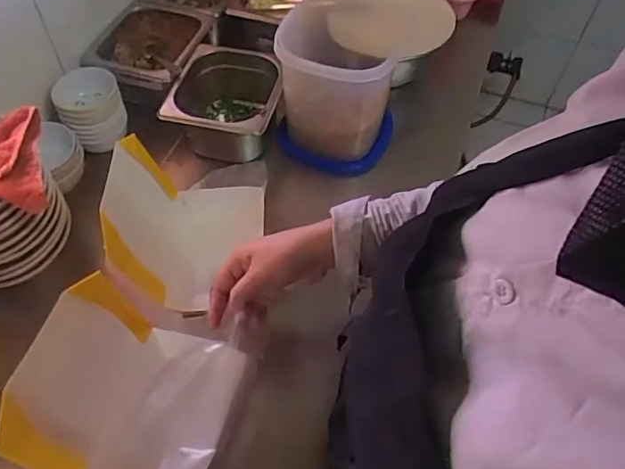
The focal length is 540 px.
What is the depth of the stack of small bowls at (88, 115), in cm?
80.6
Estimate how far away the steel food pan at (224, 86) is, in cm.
82.1
